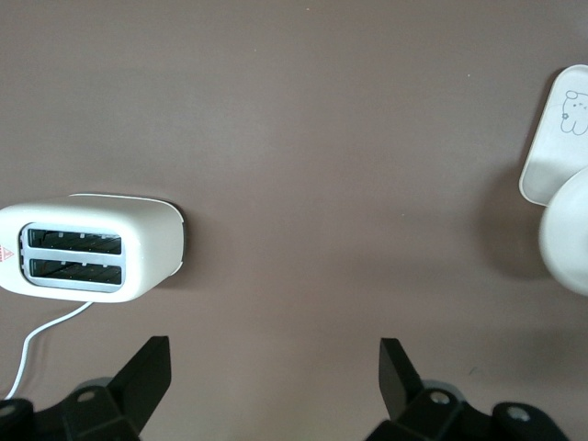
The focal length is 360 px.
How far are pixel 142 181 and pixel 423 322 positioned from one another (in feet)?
1.799

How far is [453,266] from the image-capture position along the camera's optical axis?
2.009 feet

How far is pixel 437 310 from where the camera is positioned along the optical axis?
2.049ft

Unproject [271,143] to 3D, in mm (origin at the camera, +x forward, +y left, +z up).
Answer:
(594, 42, 135)

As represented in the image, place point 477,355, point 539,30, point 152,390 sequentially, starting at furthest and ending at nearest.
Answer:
point 477,355, point 539,30, point 152,390

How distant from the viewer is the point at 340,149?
0.591 meters

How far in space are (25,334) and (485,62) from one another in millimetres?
940

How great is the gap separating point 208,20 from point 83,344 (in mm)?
617

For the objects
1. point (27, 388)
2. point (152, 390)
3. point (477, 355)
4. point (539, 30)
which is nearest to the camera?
point (152, 390)

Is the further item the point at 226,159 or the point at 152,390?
the point at 226,159

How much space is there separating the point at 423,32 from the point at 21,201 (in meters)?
0.741

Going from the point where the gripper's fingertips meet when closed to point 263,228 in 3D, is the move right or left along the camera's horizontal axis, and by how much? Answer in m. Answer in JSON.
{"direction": "left", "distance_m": 0.048}

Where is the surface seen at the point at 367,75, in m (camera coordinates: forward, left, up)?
(0.573, -0.115, 0.240)

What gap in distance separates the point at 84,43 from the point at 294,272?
517 mm

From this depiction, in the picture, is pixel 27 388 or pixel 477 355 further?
pixel 27 388

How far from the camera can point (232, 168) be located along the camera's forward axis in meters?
0.603

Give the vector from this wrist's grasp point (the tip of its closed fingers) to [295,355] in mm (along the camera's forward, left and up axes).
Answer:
(484, -8, -176)

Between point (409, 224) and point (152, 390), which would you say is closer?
point (152, 390)

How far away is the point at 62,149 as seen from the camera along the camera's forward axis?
0.609m

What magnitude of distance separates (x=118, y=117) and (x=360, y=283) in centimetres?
50.1

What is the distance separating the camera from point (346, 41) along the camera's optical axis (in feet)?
1.858

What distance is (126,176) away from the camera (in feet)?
2.009

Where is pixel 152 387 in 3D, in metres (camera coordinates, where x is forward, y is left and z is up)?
(0.133, 0.055, -0.061)

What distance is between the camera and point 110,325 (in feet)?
2.147

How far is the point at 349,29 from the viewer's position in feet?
1.849

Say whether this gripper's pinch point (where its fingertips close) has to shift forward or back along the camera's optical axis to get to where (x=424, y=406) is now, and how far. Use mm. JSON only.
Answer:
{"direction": "back", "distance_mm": 62}

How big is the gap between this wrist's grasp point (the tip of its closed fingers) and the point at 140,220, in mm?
385
